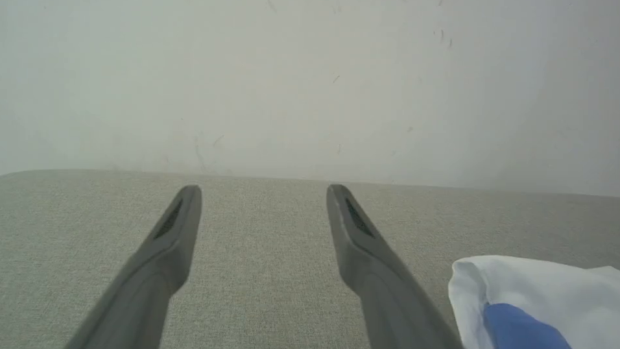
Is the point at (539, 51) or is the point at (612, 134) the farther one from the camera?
The point at (612, 134).
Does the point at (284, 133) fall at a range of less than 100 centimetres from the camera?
Yes.
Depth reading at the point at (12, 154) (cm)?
51.7 centimetres.
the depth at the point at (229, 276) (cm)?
26.9 centimetres.
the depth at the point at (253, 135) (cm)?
56.9 centimetres.
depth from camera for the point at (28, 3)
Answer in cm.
39.7 centimetres.
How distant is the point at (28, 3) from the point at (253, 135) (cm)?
39.7 centimetres.
